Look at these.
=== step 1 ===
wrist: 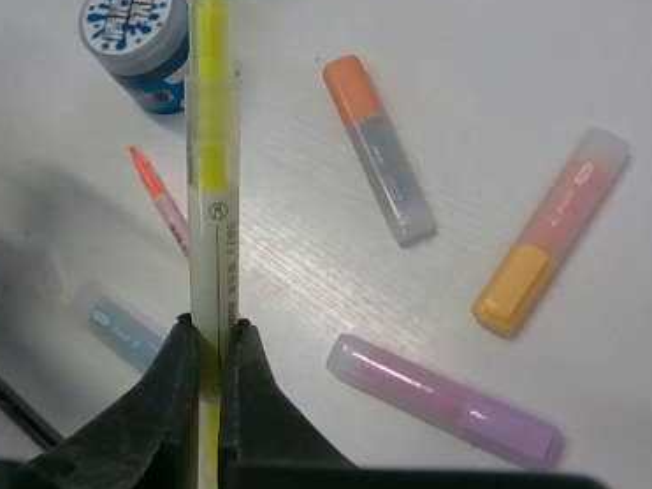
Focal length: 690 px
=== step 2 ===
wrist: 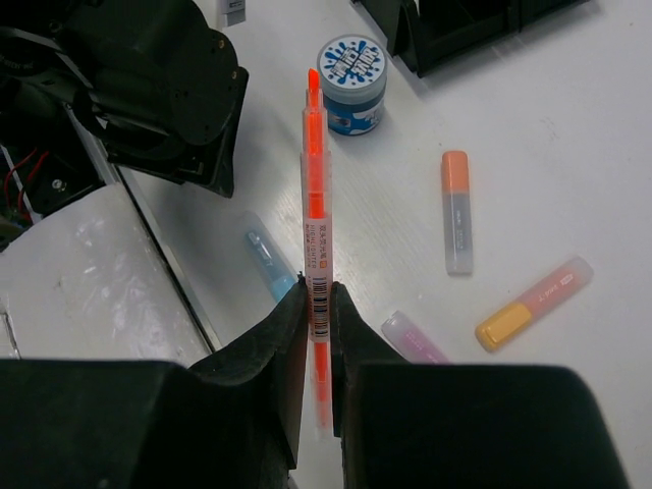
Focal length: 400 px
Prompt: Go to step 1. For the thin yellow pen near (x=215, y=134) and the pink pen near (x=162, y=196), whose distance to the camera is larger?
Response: The pink pen

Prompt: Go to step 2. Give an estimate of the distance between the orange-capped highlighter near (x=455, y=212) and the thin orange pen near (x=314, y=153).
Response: 26.6 cm

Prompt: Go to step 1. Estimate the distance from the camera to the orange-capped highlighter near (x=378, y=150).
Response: 39.1 cm

